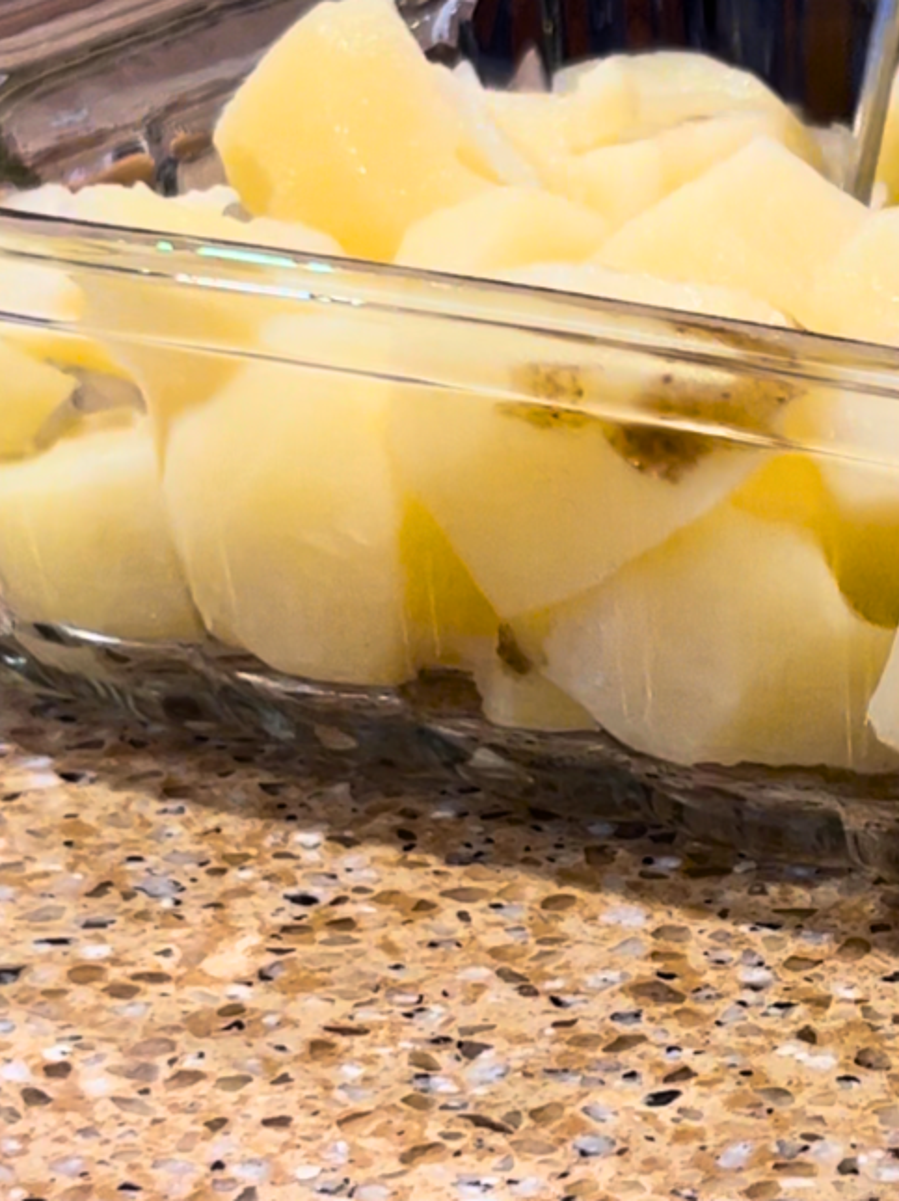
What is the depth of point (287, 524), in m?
0.48
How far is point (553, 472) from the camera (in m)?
0.46
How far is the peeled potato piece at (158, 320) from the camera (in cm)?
47.5
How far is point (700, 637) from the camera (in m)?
0.47
